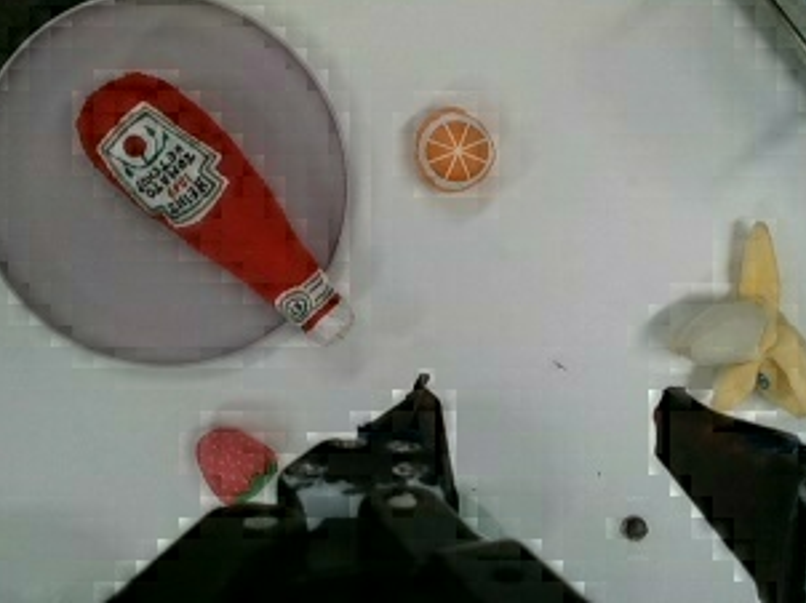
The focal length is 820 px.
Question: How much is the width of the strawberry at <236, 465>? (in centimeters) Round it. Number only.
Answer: 5

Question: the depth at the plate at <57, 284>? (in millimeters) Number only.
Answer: 540

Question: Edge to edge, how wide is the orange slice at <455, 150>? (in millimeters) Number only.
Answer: 53

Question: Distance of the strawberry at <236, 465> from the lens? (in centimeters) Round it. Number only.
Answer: 54

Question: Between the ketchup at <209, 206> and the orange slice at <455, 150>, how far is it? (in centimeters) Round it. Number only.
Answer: 16

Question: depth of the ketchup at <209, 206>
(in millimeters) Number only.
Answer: 495

